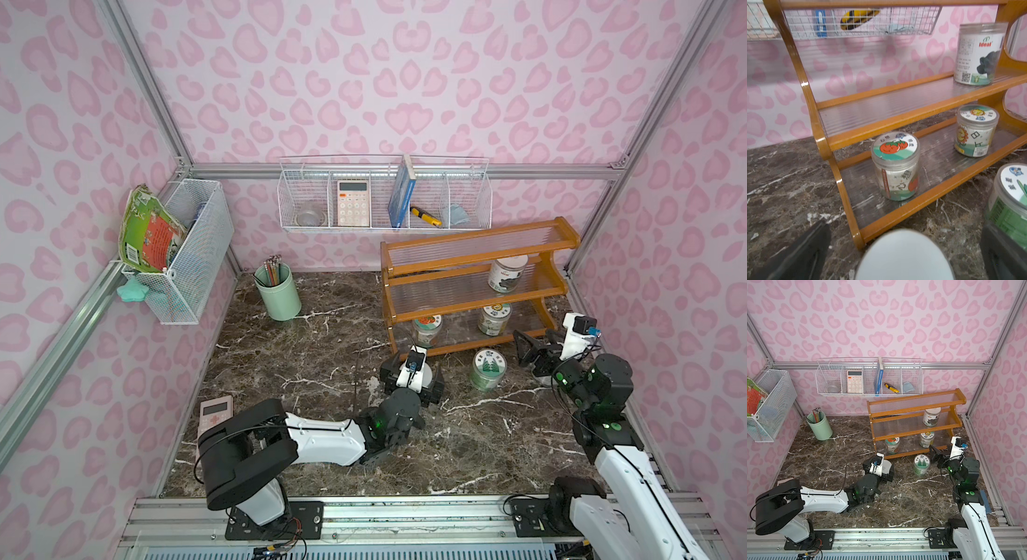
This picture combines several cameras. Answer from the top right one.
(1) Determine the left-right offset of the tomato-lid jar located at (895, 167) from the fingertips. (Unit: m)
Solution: 0.012 m left or so.
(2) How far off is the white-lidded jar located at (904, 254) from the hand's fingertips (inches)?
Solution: Around 2.7 in to the white-lidded jar located at (904, 254).
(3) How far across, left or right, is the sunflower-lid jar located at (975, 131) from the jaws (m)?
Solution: Should be 0.151 m right.
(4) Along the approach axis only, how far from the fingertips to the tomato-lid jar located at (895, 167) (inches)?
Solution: 5.2 in or so.
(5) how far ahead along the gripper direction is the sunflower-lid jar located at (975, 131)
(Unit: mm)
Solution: Roughly 239 mm.
